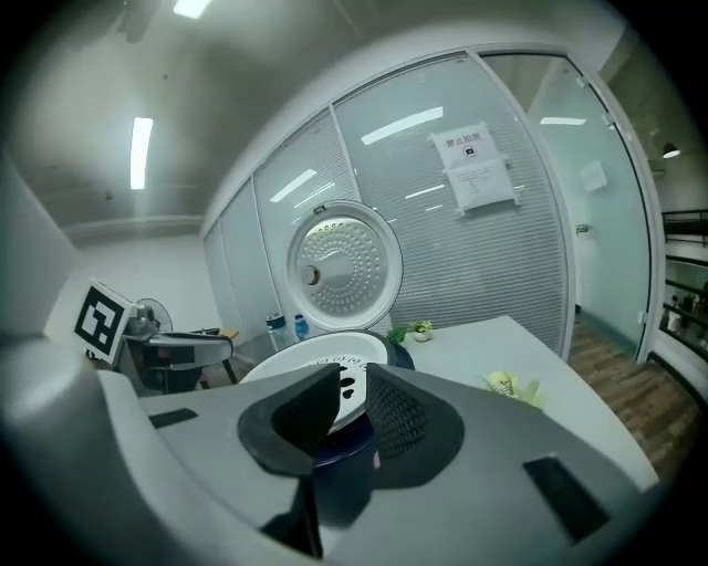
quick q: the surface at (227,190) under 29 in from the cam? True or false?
False.
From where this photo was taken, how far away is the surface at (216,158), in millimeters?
Approx. 1816 mm.
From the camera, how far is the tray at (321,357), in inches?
Approx. 12.0 in.
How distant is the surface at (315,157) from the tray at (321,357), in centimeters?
Approx. 134.8 cm.
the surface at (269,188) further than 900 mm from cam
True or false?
True.
